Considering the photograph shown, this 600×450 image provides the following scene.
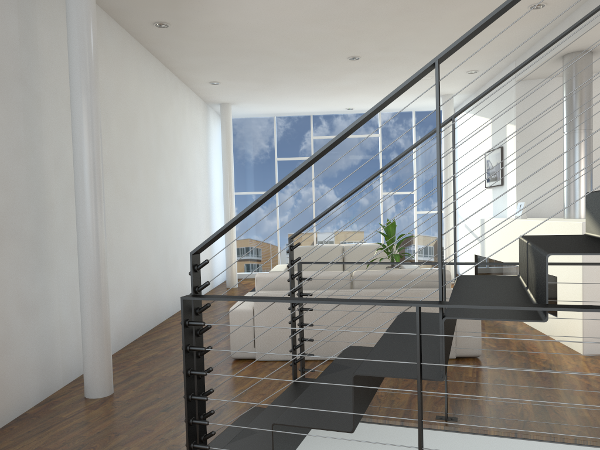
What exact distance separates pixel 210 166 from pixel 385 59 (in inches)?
111

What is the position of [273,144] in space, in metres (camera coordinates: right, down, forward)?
(-0.40, -1.41, 7.77)

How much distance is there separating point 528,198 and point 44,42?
4.40m

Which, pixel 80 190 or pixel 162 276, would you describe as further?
pixel 162 276

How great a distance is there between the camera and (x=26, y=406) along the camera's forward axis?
2590 mm

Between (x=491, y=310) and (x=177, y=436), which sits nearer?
(x=491, y=310)

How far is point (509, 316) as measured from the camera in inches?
52.4

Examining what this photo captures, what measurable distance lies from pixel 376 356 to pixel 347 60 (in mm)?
3961

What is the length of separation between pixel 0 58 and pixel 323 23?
2.35 meters

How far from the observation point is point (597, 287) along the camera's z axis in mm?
3277

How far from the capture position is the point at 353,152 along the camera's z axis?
771 centimetres

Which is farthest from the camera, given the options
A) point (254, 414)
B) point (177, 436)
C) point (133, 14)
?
point (133, 14)

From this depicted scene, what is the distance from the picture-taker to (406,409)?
2408mm

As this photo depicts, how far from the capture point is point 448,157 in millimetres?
6607

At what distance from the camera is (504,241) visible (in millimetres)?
4680

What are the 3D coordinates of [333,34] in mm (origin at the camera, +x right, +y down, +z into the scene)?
(275, -1670, 4245)

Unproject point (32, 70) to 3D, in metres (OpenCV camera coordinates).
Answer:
(-1.40, -0.88, 2.72)

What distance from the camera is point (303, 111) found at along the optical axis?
7407 millimetres

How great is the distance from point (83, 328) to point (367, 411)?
5.02 feet

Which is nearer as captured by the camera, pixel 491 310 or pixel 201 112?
pixel 491 310

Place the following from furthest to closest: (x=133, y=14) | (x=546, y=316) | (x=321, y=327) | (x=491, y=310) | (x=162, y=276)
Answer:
(x=162, y=276) > (x=133, y=14) > (x=321, y=327) > (x=491, y=310) > (x=546, y=316)

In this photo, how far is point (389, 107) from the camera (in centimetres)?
729

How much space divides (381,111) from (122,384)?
18.9 ft
